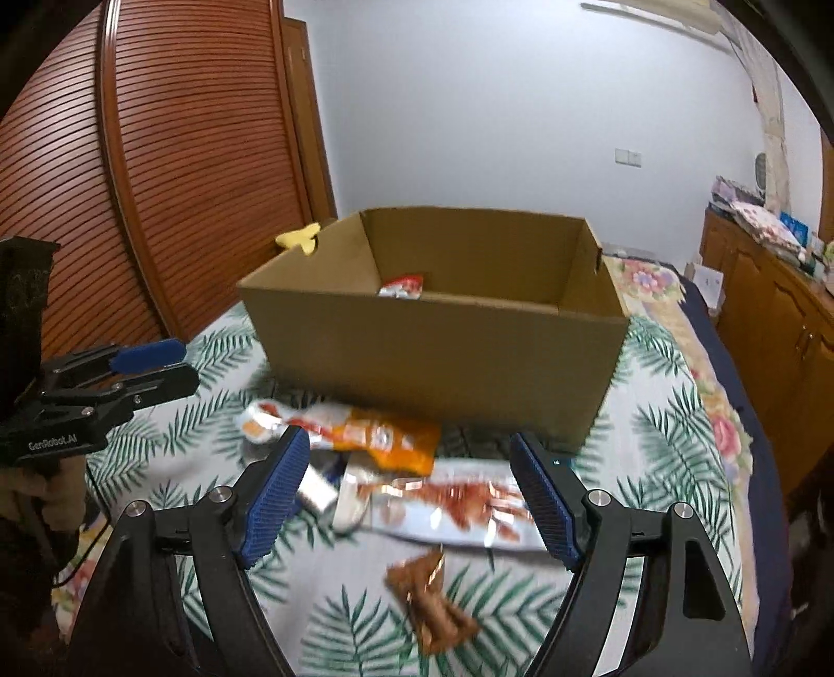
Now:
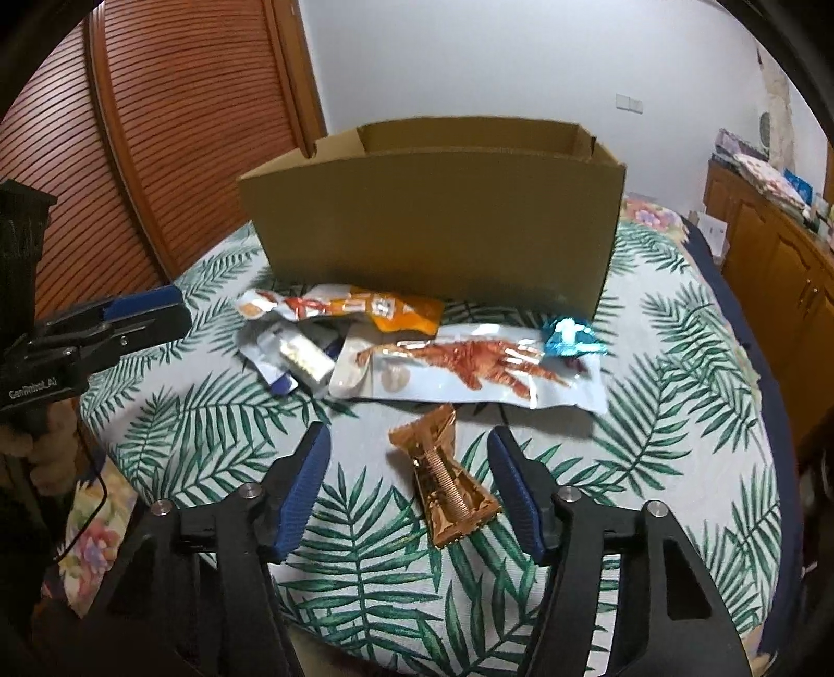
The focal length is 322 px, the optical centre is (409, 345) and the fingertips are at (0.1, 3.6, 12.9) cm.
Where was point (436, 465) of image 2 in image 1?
[426, 598]
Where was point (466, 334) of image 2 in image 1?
[459, 470]
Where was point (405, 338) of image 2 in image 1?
[403, 476]
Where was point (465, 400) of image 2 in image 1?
[455, 541]
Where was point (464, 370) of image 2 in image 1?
[456, 511]
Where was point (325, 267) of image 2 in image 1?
[325, 379]
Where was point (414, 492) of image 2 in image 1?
[407, 614]
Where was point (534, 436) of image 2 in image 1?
[514, 567]
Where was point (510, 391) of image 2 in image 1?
[495, 534]
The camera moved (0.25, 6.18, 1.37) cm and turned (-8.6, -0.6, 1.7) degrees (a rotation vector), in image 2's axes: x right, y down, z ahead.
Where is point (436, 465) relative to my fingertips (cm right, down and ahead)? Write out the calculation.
Match in image 1: (426, 598)
Lens distortion: too large to triangulate
Depth ~ 13.9 cm
Right of the camera ~ 1.3 cm
Down from the camera ~ 5.4 cm
From the fingertips = (right, down, depth) - fingertips = (1.3, 5.4, 13.9) - (0.1, 3.6, 12.9) = (1.2, 1.8, 1.0) cm
Between the fingers? no
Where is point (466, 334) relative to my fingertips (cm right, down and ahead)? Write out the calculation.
Match in image 1: (459, 470)
Lens distortion: too large to triangulate
Depth ~ 20.8 cm
Right of the camera = (x - centre x) * depth / focal length = (466 - 409) * 20.8 / 322 = 3.7 cm
Down from the camera = (y - centre y) * depth / focal length = (334 - 345) * 20.8 / 322 = -0.7 cm
From the fingertips = (right, down, depth) - fingertips = (3.7, -0.7, 20.8) - (0.1, 3.6, 12.9) = (3.6, -4.3, 7.9) cm
Between the fingers? no
